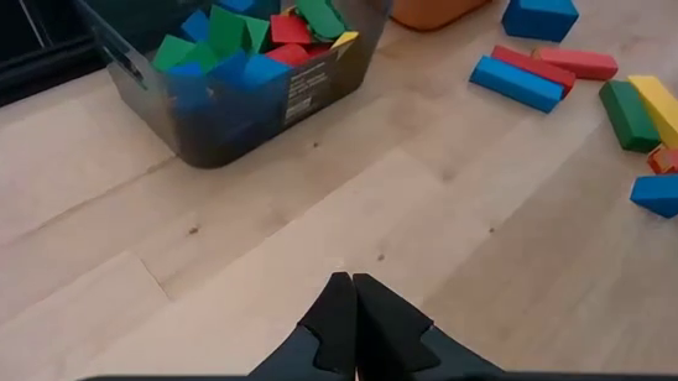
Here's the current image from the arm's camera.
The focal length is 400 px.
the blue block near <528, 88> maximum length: 3 inches
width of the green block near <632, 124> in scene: 1 inch
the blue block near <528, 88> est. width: 1 inch
